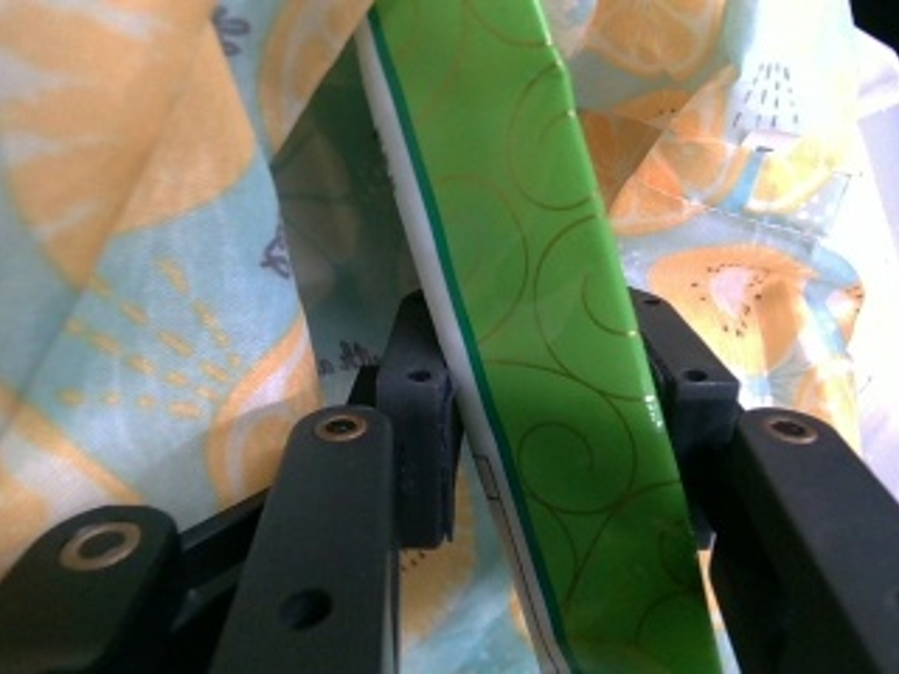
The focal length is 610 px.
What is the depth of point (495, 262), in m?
0.08
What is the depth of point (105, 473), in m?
0.07
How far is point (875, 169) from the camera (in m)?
0.44
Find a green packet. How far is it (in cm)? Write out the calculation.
Pixel: (464, 77)
Edge pixels: (451, 362), (629, 312)
Span in pixels = √((629 − 451)² + (362 − 312)²) = 185 px
Actual span ≈ 2.4 cm
Depth = focal length × actual span ÷ span in pixels = 610 × 2.4 ÷ 185 = 7.9 cm
